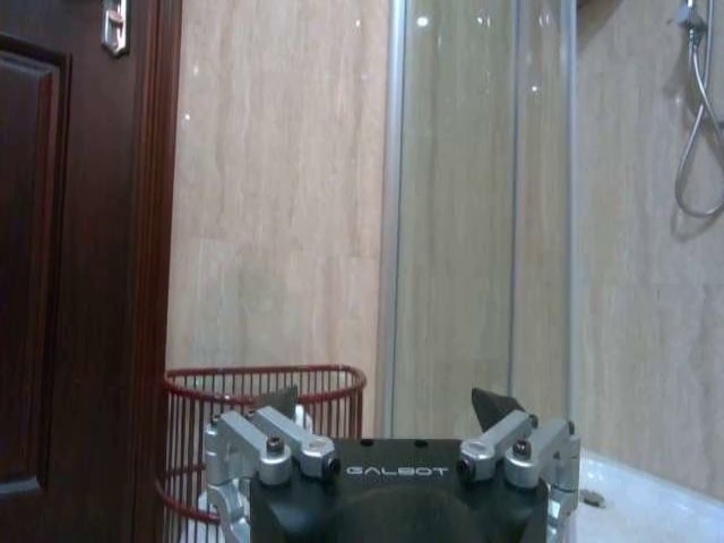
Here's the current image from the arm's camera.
Is pixel [612, 363] less than 61 centimeters away from where the picture was taken?
1: Yes 2: No
Answer: 2
Compute the depth of pixel [66, 98] in camera coordinates.
1: 69.9 centimeters 2: 290.1 centimeters 3: 142.4 centimeters 4: 591.1 centimeters
Answer: 1
How far off is pixel [336, 32] from whoever took this picture?
1: 88.5 centimeters 2: 167.2 centimeters
Answer: 1
